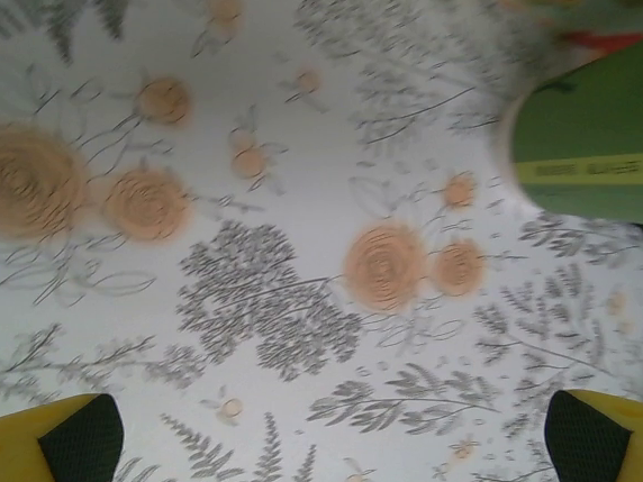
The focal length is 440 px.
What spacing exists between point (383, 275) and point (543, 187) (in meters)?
0.083

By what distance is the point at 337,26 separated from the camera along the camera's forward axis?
0.189m

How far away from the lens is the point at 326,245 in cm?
19.4

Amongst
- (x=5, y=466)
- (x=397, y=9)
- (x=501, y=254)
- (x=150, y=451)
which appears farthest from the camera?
(x=501, y=254)

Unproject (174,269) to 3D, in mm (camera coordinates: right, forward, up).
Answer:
(-58, 172, -11)

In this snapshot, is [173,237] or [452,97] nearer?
[173,237]

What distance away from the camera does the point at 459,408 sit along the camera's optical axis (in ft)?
0.740

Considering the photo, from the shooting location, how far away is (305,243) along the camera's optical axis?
190 millimetres

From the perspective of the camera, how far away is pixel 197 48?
170 millimetres

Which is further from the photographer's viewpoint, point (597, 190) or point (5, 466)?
point (597, 190)

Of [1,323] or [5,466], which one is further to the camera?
[1,323]

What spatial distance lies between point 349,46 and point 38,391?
18.4cm

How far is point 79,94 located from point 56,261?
60mm

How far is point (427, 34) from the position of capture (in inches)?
8.04

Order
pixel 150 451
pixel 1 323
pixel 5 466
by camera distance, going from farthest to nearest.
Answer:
pixel 150 451 → pixel 1 323 → pixel 5 466

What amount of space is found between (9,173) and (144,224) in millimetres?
47

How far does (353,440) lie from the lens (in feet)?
0.673

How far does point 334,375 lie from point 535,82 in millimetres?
182

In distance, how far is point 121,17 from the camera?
160mm

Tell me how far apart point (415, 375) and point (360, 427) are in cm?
3.7

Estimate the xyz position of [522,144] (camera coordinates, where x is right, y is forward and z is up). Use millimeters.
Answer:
(92, 200, 44)

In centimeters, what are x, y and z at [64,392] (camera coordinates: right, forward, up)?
(-9.6, 16.1, -5.7)

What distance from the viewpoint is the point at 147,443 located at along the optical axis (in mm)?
172
